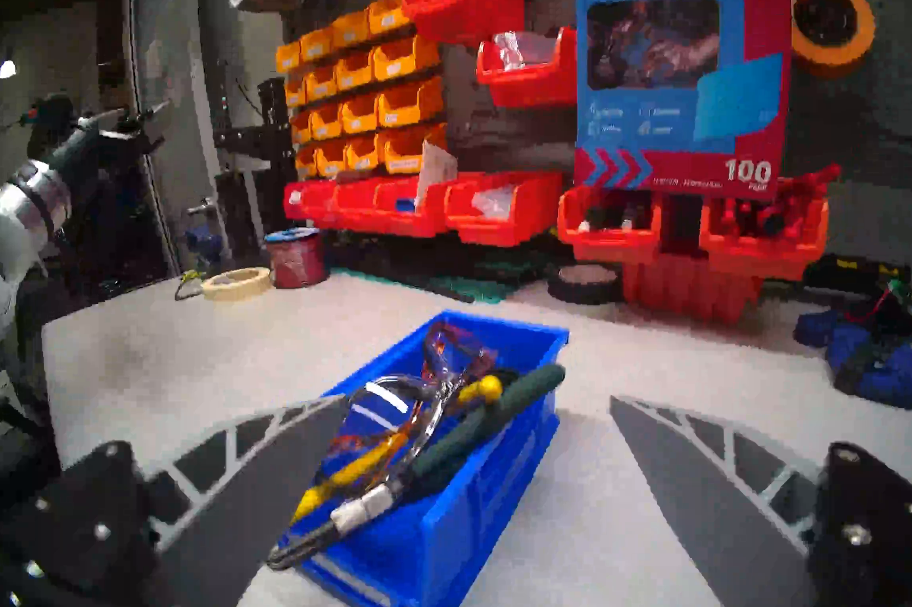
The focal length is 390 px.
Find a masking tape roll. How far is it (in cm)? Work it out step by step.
Location: (237, 285)
Edges: (203, 291), (270, 279)
Span in pixels = sqrt((270 - 203)**2 + (291 - 279)**2) = 68 px
True span ~ 10.7 cm
Distance = focal length * true span / span in pixels = 390 * 10.7 / 68 = 61.4 cm
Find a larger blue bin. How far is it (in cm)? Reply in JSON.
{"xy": [406, 544], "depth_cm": 20.0}
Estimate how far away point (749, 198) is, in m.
0.304
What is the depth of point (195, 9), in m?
0.993
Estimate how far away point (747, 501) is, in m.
0.061
